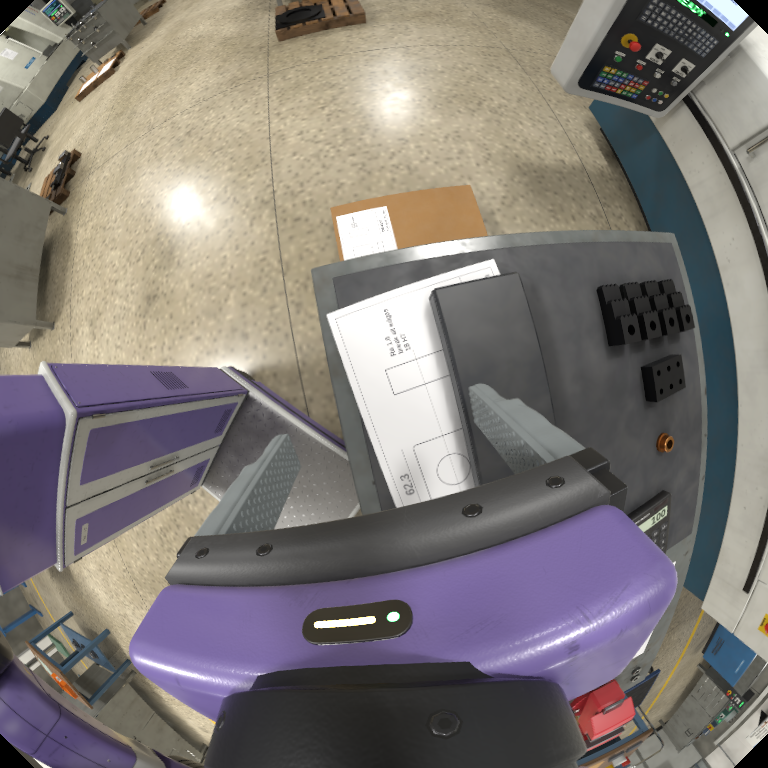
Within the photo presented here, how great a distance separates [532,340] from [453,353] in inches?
3.47

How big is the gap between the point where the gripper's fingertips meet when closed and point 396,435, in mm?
170

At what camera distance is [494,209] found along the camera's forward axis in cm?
122.8

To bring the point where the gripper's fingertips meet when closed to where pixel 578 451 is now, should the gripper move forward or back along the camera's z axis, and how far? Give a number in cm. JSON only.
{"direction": "back", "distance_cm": 10.0}

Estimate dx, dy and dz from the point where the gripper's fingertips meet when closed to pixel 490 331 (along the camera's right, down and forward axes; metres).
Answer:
(0.110, -0.080, 0.119)

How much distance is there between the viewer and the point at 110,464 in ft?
1.59

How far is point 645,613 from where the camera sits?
0.03m

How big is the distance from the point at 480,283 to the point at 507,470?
0.20 meters

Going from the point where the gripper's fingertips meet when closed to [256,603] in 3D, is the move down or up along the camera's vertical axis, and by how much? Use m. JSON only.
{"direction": "down", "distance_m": 0.016}

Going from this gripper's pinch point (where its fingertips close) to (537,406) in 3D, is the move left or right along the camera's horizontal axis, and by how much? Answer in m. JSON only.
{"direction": "right", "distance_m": 0.164}

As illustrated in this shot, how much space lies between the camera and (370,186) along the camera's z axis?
124.7cm

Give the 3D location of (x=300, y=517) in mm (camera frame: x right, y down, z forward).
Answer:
(-325, 519, 1112)

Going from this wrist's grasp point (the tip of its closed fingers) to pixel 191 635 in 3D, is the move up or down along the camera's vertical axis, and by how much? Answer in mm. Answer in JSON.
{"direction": "down", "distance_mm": 22}

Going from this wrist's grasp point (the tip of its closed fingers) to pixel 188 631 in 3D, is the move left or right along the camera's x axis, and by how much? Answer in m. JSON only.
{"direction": "left", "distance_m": 0.037}

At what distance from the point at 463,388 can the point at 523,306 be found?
4.32 inches

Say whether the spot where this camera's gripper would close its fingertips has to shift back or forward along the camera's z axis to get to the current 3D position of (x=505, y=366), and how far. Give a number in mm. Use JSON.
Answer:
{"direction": "forward", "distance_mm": 120}

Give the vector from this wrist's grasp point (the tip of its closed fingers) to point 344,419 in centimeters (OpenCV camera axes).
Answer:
(-4.4, 1.4, 17.2)

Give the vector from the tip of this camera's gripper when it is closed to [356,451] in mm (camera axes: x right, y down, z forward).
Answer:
(-30, 51, 172)

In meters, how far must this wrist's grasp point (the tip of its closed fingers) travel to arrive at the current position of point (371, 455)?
0.18

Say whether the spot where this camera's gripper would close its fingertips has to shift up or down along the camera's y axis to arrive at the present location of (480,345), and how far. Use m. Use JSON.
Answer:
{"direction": "up", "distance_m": 0.066}
